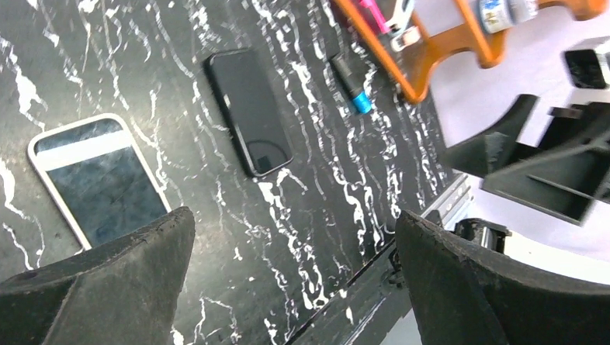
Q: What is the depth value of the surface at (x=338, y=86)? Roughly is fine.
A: I'd say 54 cm.
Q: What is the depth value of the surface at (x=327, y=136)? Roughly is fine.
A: I'd say 51 cm.
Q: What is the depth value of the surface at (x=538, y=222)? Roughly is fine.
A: I'd say 76 cm.
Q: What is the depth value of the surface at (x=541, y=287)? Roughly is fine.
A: I'd say 6 cm.
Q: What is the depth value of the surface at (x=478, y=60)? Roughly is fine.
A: I'd say 59 cm.
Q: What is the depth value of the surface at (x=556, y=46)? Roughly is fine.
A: I'd say 63 cm.
